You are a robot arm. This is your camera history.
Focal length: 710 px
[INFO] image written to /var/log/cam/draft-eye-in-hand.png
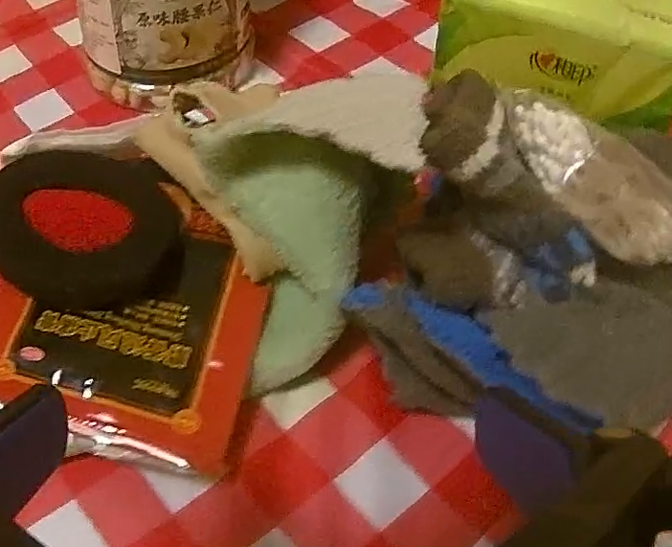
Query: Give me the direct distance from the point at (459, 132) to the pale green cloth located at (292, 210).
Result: 66 mm
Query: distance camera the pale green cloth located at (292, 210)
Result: 258 mm
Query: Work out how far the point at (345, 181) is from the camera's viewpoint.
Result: 260 mm
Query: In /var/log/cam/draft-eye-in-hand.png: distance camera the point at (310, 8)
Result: 438 mm
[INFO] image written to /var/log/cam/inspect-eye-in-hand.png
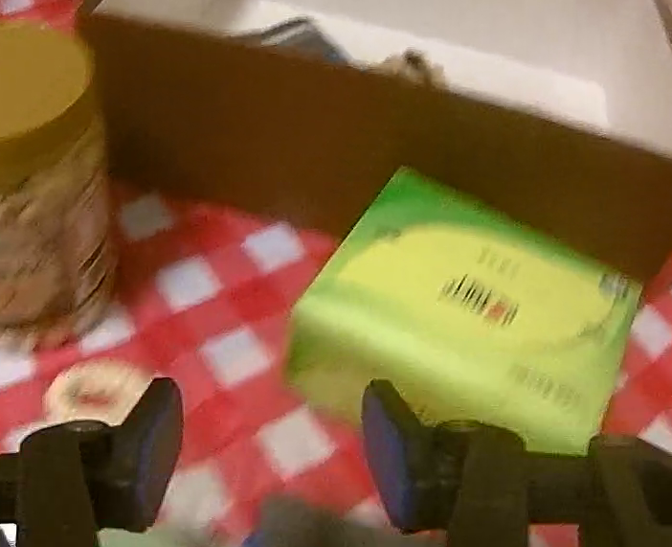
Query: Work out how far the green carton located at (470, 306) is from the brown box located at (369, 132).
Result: 110 mm
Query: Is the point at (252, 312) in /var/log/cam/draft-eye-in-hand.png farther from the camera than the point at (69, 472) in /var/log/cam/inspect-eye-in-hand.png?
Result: yes
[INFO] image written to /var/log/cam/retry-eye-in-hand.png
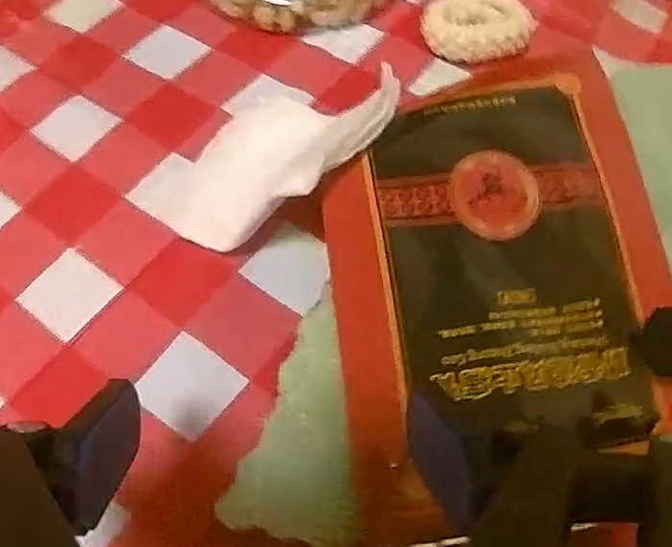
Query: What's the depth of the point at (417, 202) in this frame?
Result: 220 mm
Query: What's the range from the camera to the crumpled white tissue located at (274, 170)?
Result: 235 mm
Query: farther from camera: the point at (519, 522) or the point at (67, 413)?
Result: the point at (67, 413)
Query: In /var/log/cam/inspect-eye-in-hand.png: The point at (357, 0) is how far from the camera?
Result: 558 mm
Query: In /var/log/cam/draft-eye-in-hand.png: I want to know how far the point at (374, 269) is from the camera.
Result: 280 mm
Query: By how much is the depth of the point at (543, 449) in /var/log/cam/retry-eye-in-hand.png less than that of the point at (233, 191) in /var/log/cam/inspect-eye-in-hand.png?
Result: 308 mm
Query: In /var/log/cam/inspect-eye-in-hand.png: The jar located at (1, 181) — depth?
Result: 264 mm
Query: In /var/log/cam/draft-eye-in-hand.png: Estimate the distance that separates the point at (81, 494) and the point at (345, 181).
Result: 157 mm
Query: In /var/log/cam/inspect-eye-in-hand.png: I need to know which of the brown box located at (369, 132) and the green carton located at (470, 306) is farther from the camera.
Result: the brown box
